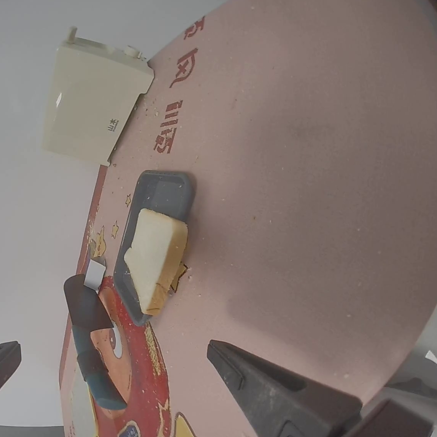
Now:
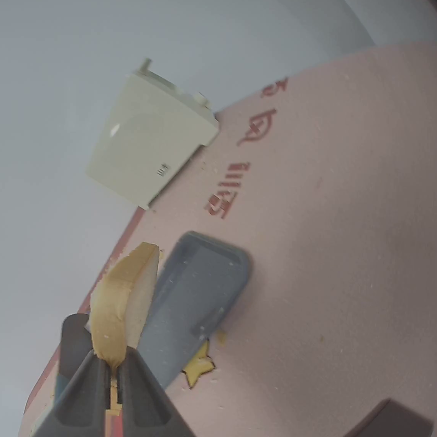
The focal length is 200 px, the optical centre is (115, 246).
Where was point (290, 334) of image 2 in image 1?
[231, 222]
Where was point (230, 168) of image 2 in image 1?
[167, 108]
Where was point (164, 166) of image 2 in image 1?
[113, 122]
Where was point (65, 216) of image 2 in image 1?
[35, 193]
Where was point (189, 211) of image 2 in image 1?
[142, 155]
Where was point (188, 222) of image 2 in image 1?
[143, 165]
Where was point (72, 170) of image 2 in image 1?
[29, 149]
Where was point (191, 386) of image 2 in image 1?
[175, 290]
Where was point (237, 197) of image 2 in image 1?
[176, 132]
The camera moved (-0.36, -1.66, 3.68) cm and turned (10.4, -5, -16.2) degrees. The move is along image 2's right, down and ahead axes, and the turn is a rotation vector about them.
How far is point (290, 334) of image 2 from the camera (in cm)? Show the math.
Same point in image 1: (231, 222)
Lens distortion: too large to triangulate
Depth ≈ 7.9 cm
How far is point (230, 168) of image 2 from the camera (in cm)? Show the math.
Same point in image 1: (167, 108)
Lens distortion: too large to triangulate
Depth ≈ 20.0 cm
